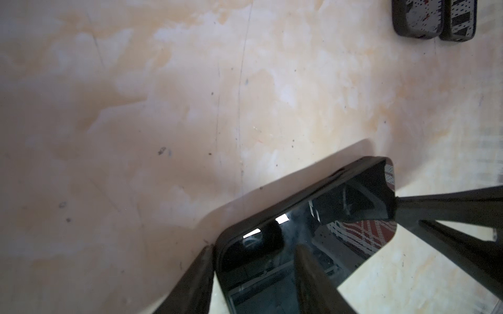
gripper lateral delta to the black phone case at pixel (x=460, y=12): right: 23.2 cm
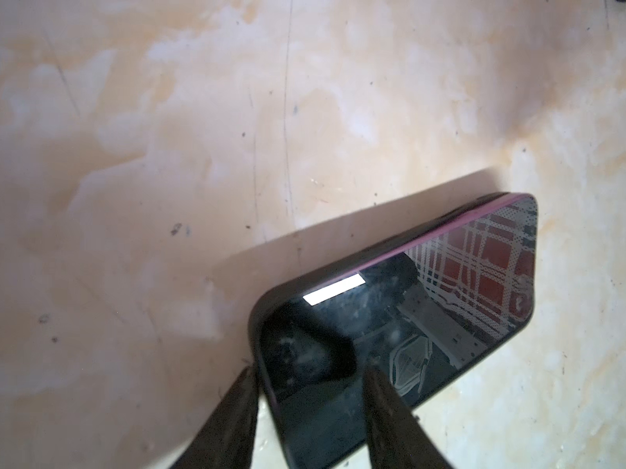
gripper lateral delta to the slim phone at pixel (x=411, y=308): right: 4.3 cm
